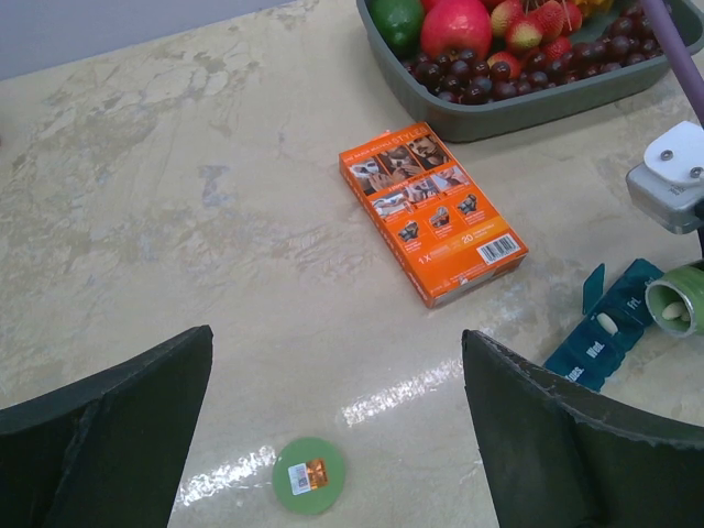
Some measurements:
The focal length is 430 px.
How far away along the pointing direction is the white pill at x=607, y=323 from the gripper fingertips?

Ignoring sideways offset, the white pill at x=607, y=323 is ahead of the fingertips along the tool axis by 110mm.

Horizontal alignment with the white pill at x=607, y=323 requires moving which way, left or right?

Relative to the gripper, the white pill at x=607, y=323 is on the right.

